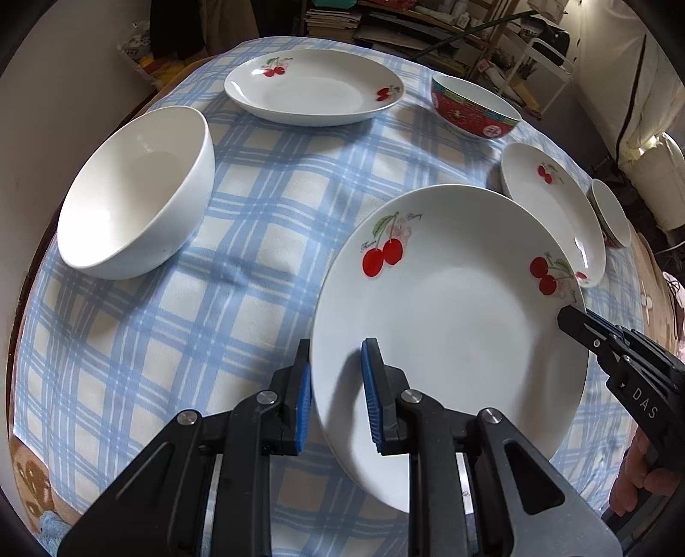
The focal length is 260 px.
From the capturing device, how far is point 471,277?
0.497 ft

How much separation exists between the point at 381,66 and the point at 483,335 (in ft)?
1.002

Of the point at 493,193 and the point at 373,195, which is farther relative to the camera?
the point at 373,195

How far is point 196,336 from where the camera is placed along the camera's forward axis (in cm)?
14.7

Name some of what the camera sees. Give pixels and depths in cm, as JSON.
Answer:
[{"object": "larger cherry plate", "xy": [552, 205], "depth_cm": 24.2}, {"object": "cherry dish", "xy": [312, 86], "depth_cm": 24.3}, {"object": "round table", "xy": [257, 214], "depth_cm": 17.7}, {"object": "white cherry-print plate", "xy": [450, 321], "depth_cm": 14.3}, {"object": "red patterned bowl", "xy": [472, 113], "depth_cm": 19.9}, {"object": "plain white bowl", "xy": [137, 193], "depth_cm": 16.2}]

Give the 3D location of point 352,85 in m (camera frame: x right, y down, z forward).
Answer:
(0.016, -0.229, 0.253)

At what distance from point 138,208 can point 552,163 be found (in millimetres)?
465

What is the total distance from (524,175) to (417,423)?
0.325 meters

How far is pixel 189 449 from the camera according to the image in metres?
0.053

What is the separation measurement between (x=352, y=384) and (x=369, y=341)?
0.022m

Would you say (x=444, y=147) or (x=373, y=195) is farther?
(x=444, y=147)

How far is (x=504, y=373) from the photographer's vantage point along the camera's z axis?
0.137m

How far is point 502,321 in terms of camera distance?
0.146m

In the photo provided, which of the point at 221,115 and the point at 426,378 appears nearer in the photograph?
the point at 426,378

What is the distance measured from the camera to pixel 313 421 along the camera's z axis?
0.143 m

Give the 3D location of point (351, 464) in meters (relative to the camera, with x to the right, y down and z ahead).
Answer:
(0.005, 0.079, 0.092)

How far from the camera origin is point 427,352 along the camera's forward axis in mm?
137

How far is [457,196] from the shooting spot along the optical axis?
136 mm
